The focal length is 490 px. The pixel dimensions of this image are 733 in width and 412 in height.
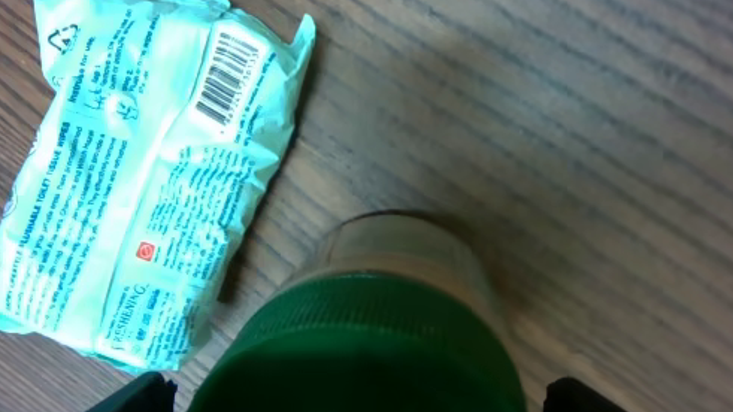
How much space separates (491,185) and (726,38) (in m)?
0.08

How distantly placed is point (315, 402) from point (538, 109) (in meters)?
0.11

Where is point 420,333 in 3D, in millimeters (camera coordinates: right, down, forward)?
(9, 20, 77)

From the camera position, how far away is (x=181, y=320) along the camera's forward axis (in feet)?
0.48

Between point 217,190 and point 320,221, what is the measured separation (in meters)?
0.04

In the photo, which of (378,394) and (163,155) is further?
(163,155)

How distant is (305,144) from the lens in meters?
0.16

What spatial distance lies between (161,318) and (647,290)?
6.00 inches

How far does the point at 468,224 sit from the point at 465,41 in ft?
0.19

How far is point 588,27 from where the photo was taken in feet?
0.47

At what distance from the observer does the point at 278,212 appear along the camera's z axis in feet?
0.55

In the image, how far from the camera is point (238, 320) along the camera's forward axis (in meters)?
0.18

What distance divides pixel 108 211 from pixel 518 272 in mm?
130

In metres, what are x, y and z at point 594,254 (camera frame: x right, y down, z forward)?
(0.073, 0.016, 0.153)

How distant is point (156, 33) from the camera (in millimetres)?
136

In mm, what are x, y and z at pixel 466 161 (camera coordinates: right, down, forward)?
(32, -14, 154)

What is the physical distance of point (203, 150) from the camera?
0.475 ft

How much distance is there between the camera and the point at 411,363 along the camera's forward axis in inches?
2.94

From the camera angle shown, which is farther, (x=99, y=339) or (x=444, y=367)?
(x=99, y=339)

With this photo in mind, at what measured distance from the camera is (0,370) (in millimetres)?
197
